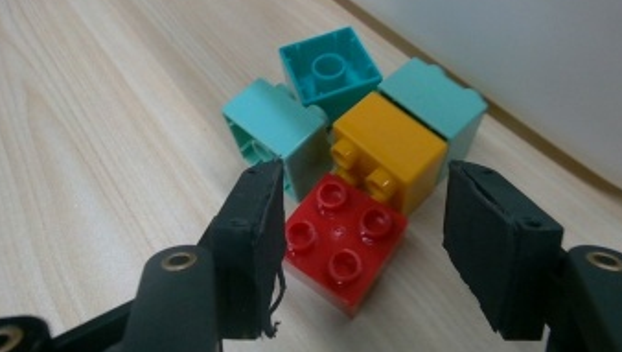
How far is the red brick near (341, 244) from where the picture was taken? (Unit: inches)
4.7
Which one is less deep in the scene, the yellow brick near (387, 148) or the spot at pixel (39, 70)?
yellow brick near (387, 148)
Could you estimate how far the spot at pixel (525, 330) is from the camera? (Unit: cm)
7.2
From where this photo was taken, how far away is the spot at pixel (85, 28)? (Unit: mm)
214
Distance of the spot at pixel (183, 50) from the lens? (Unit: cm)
19.8
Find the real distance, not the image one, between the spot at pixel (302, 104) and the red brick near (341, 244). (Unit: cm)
5.2
